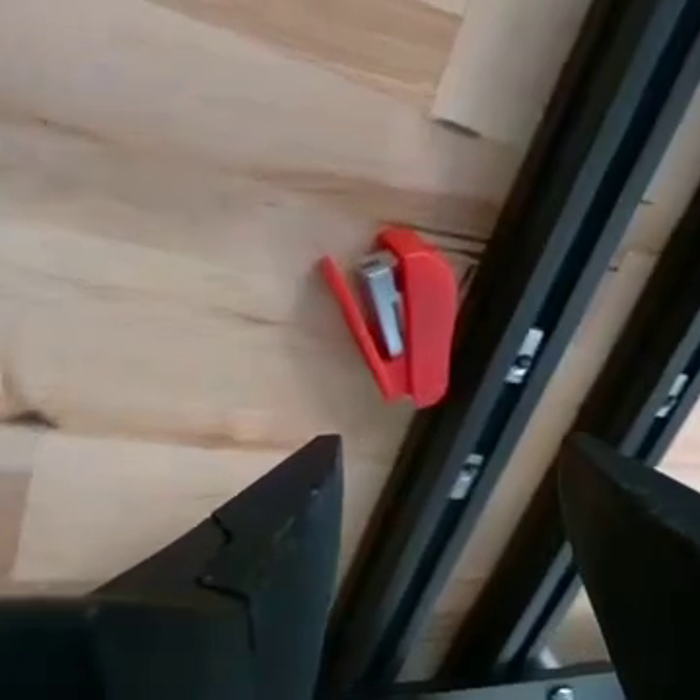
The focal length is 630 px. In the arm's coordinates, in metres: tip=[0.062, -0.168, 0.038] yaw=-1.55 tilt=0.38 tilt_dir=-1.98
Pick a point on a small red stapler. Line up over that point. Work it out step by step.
Small red stapler: pixel (399, 319)
Where the gripper would land: (389, 353)
Gap right in the picture ≈ 0.003 m
Gap up in the picture ≈ 0.008 m
Picture right, in the arm's axes = (cos(yaw), sin(yaw)) = (cos(-1.55), sin(-1.55)) = (0.021, -1.000)
Picture up, in the arm's axes = (-sin(yaw), cos(yaw)) = (1.000, 0.021)
Move = gap right × picture right + gap up × picture up = 0.003 × (0.021, -1.000) + 0.008 × (1.000, 0.021) = (0.008, -0.003) m
Goal = tip + move = (0.062, -0.168) + (0.008, -0.003) = (0.070, -0.171) m
Length of the move = √(0.008² + (-0.003)²) = 0.009 m
Lined up before moving (within 0.02 m)? 0.009 < 0.02, so yes
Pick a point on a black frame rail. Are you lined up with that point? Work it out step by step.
Black frame rail: pixel (547, 370)
Where the gripper would land: (389, 353)
Gap right in the picture ≈ 0.039 m
Gap up in the picture ≈ -0.010 m
Picture right, in the arm's axes = (cos(yaw), sin(yaw)) = (cos(-1.55), sin(-1.55)) = (0.021, -1.000)
Picture up, in the arm's axes = (-sin(yaw), cos(yaw)) = (1.000, 0.021)
Move = gap right × picture right + gap up × picture up = 0.039 × (0.021, -1.000) + (-0.010) × (1.000, 0.021) = (-0.009, -0.039) m
Goal = tip + move = (0.062, -0.168) + (-0.009, -0.039) = (0.053, -0.207) m
Length of the move = √((-0.009)² + (-0.039)²) = 0.040 m
Lined up (within 0.02 m)? 0.040 ≥ 0.02, so no
